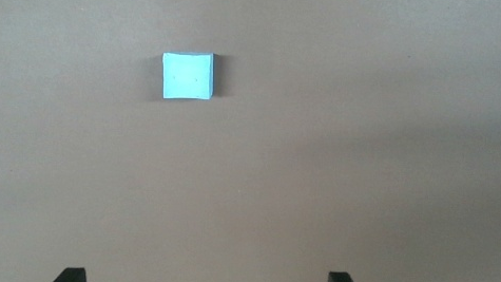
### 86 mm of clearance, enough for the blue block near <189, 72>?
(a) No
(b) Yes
b

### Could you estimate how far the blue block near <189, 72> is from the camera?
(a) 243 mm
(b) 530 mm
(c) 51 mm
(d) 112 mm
b

